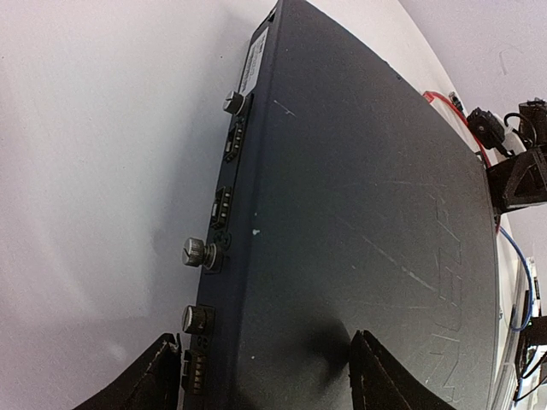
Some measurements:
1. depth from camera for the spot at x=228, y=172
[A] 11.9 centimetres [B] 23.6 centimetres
[A] 11.9 centimetres
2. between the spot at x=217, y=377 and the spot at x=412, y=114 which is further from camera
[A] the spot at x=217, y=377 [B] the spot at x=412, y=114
[B] the spot at x=412, y=114
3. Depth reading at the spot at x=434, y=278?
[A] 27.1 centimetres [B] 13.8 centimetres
[B] 13.8 centimetres
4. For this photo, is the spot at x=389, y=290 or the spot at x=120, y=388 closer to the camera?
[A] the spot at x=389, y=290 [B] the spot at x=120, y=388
[B] the spot at x=120, y=388
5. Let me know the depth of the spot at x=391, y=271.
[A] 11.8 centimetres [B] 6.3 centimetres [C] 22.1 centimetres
[A] 11.8 centimetres
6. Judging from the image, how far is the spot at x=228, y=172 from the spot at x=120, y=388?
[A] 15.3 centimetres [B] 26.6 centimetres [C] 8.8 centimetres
[C] 8.8 centimetres
